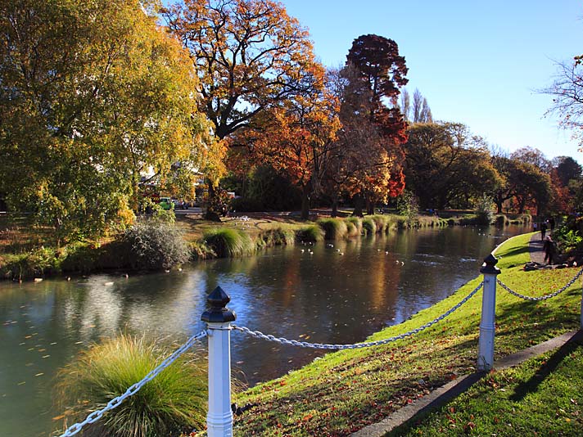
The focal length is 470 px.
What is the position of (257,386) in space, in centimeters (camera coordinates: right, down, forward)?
(-50, 249, 695)

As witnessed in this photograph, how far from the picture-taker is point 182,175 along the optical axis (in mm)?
21225

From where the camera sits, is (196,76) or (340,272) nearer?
(340,272)

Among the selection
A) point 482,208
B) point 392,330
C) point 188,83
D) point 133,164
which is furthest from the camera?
point 482,208

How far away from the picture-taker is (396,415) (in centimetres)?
419

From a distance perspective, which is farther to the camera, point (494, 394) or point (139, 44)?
point (139, 44)

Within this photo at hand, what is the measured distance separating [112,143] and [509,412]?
15.1 metres

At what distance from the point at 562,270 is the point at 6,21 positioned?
1918 cm

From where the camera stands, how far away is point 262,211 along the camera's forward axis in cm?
4591

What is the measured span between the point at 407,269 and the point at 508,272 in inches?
226

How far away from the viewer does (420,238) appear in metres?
36.7

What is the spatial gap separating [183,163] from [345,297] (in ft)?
35.4

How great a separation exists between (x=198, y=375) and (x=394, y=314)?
7.82 metres

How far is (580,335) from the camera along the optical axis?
6.33m

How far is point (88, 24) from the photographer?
51.8 feet

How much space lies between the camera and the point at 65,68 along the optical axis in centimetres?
1615

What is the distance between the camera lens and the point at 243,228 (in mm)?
27701

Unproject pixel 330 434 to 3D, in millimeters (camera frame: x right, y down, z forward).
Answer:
(338, 1873, 4053)

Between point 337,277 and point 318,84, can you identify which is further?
point 318,84

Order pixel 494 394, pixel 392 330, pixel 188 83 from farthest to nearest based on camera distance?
pixel 188 83, pixel 392 330, pixel 494 394

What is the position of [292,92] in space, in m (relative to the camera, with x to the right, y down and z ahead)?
(0.09, -8.18, 30.35)

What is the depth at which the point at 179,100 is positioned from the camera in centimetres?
1859

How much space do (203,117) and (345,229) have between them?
1608cm
